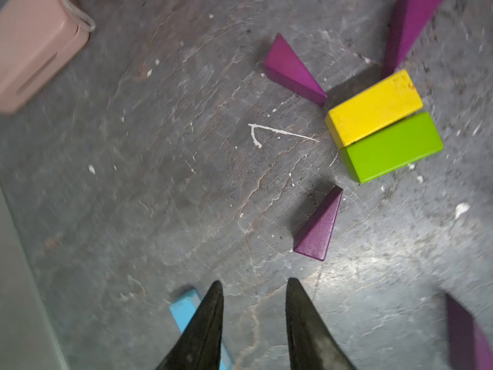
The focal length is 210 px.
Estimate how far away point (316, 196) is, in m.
0.19
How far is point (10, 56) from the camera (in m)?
0.23
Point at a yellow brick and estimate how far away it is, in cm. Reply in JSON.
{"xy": [375, 107], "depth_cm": 15.4}
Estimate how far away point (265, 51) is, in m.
0.20
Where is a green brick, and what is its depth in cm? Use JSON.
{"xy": [391, 147], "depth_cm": 15.3}
